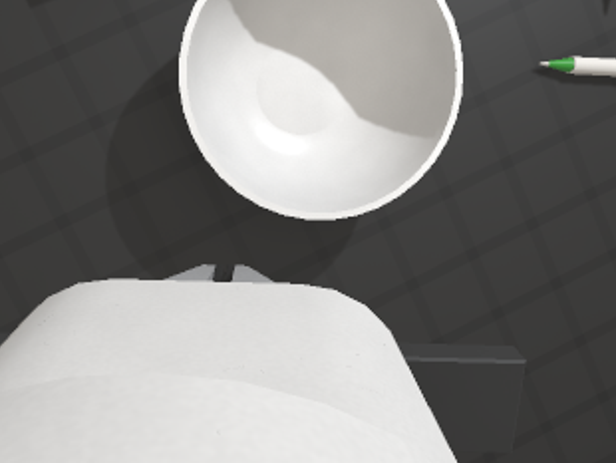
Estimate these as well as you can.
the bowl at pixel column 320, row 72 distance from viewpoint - 27 centimeters
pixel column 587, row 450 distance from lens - 34 centimeters
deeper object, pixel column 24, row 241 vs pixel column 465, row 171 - pixel column 465, row 171
